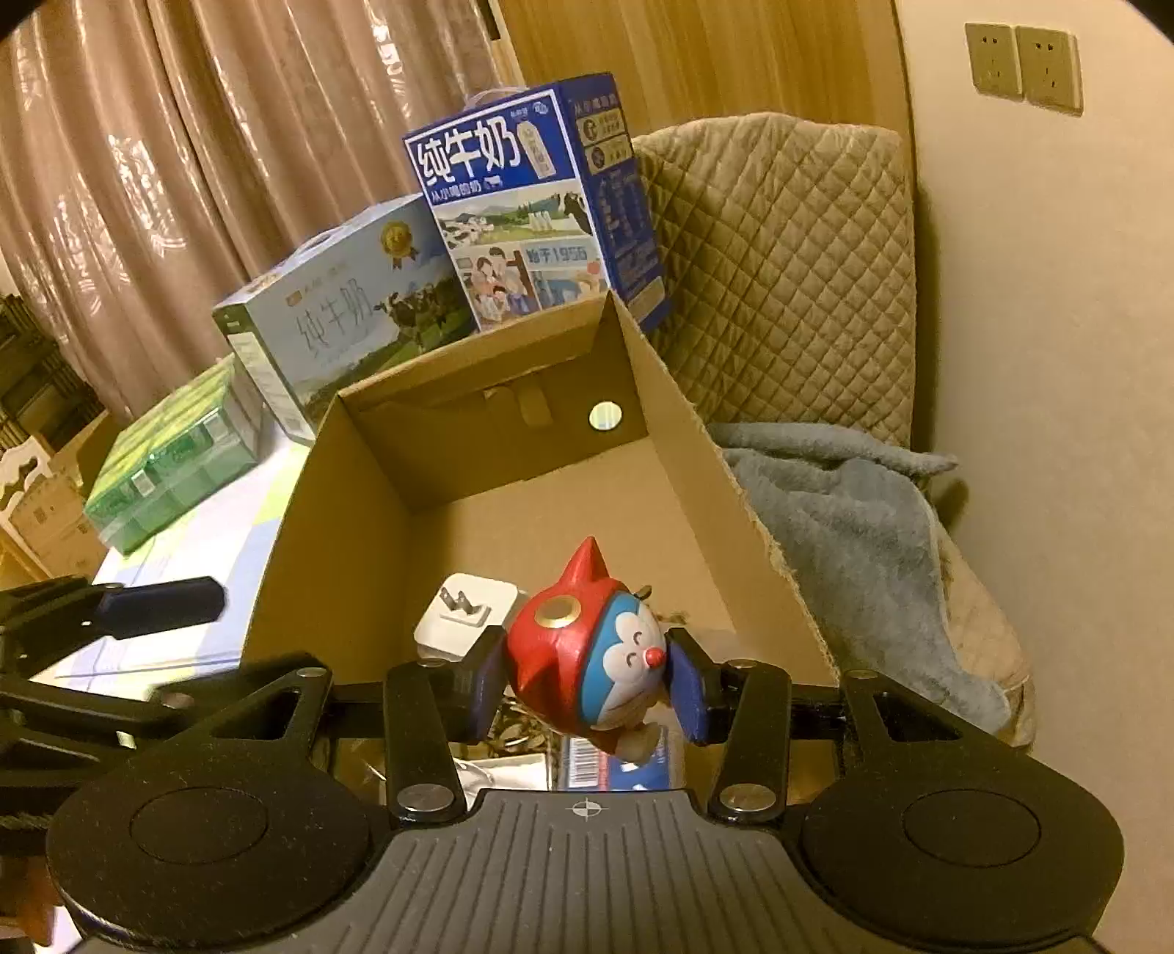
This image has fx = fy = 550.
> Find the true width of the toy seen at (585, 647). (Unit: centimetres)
3.8 cm
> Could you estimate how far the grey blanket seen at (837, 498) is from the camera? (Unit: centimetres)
62.6 cm
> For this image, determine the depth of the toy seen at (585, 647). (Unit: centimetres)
11.7 cm
